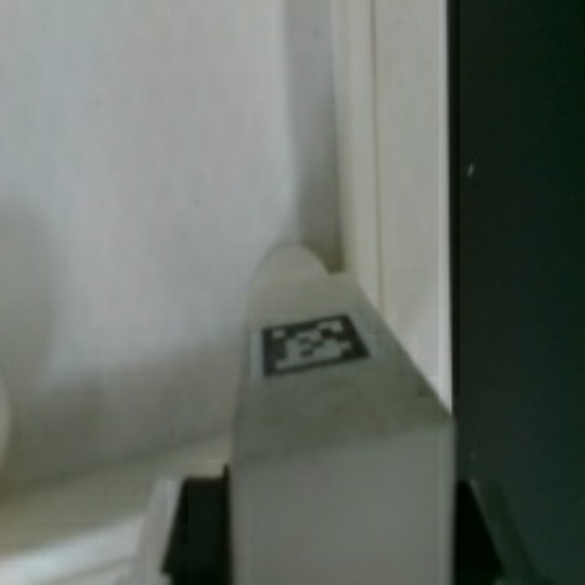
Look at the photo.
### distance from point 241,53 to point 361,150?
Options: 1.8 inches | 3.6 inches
1.8 inches

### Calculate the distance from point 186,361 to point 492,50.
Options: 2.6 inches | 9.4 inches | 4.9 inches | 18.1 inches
4.9 inches

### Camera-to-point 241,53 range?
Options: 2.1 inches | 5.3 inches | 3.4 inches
5.3 inches

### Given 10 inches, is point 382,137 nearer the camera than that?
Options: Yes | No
Yes

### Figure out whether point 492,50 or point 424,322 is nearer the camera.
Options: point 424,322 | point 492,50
point 424,322

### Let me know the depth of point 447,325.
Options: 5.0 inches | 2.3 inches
5.0 inches

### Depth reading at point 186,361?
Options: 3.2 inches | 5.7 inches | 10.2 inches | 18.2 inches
5.7 inches

